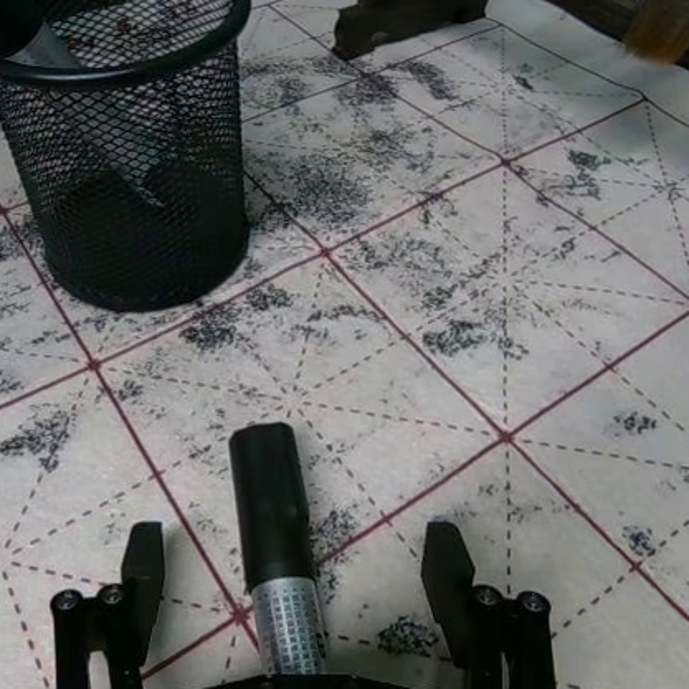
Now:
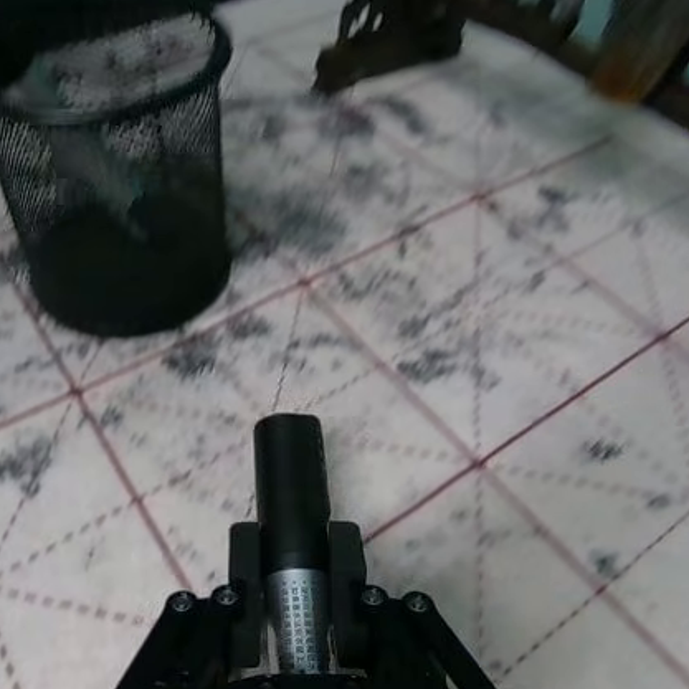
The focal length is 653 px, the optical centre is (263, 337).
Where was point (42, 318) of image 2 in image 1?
[58, 291]
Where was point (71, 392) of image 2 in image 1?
[89, 365]
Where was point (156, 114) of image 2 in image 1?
[169, 81]
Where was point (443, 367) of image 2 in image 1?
[470, 338]
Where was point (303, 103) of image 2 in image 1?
[322, 68]
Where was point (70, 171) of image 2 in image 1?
[81, 140]
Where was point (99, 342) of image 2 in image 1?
[116, 315]
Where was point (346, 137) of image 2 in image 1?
[366, 103]
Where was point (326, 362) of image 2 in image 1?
[348, 333]
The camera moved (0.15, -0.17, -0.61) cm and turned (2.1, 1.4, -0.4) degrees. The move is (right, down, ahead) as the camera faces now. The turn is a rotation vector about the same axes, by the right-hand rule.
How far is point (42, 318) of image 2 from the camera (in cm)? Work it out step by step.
Match in image 1: (58, 291)
Lens distortion: small
With the camera's turn undone = (58, 291) rotated by (-2.1, -1.4, 0.4) degrees = (41, 313)
Shift in y = 313 − 318 = -5 px, too small to triangulate
Depth ≈ 25.4 cm
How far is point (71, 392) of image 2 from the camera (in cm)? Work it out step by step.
Match in image 1: (89, 365)
Lens distortion: small
With the camera's turn undone = (89, 365) rotated by (-2.1, -1.4, 0.4) degrees = (71, 388)
Shift in y = 388 − 392 = -4 px, too small to triangulate
Depth ≈ 23.2 cm
